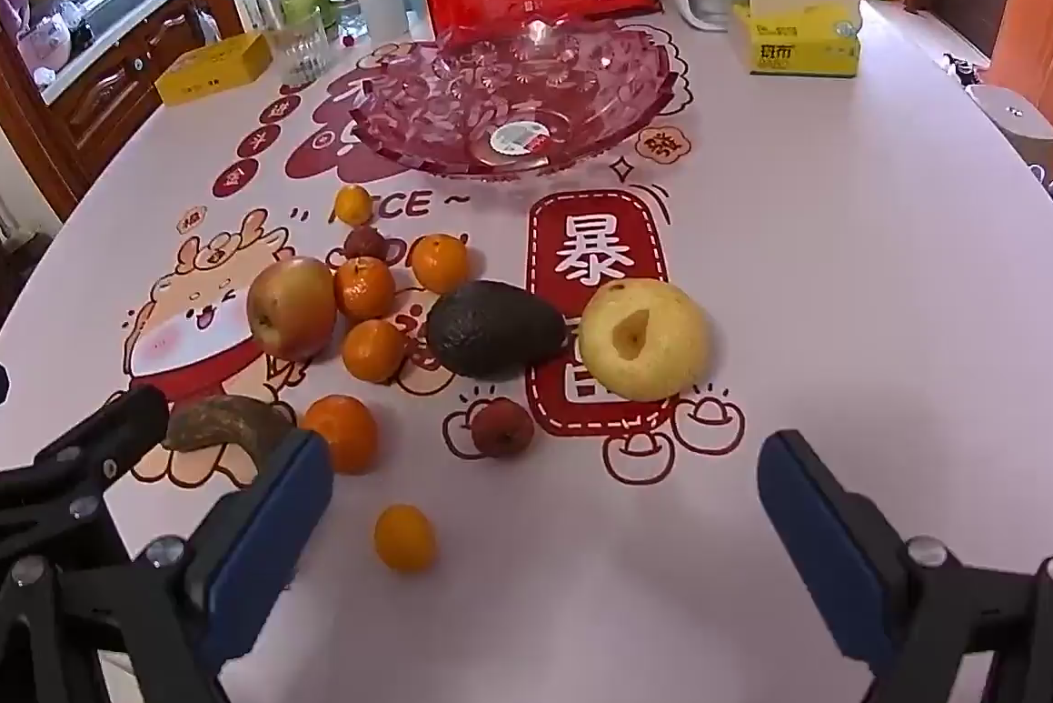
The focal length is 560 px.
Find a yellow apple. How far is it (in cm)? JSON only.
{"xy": [640, 335], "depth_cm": 29.2}
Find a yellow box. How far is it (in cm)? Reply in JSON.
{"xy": [226, 64], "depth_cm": 66.0}
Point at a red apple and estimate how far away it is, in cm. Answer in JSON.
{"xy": [293, 297], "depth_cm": 31.5}
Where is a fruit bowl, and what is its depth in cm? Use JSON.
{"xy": [540, 96], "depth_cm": 53.7}
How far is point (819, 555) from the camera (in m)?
0.083
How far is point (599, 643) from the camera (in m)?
0.226
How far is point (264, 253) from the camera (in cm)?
43.4
